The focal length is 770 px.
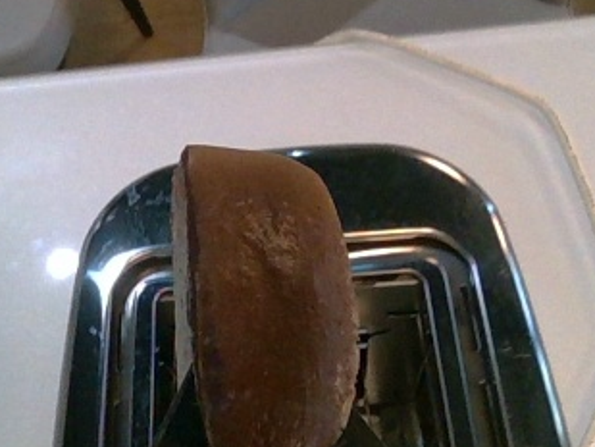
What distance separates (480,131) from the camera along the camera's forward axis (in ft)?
1.687

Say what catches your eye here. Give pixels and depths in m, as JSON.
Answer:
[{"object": "bread", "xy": [272, 320], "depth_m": 0.083}]

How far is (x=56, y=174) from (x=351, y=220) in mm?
315

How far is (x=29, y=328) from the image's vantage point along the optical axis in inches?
18.15

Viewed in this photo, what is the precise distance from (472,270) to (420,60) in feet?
1.027

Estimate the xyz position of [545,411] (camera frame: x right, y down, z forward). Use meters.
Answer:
(0.071, 0.054, 0.234)

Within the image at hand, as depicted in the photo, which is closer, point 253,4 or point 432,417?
point 432,417

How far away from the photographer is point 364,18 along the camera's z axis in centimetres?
95.3

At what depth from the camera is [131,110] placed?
541 mm

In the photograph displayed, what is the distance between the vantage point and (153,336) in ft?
0.825

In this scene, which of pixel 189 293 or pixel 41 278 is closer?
pixel 189 293

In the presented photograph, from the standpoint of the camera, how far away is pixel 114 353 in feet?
0.812

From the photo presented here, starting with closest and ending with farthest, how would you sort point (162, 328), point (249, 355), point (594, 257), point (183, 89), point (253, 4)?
point (249, 355) < point (162, 328) < point (594, 257) < point (183, 89) < point (253, 4)

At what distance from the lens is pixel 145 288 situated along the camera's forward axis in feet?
0.845

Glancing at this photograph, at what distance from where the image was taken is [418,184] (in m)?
0.271

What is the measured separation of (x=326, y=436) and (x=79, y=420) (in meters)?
0.177

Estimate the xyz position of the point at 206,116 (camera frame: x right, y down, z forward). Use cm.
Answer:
(-6.4, -7.5, 53.3)

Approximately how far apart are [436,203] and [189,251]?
18.8 cm
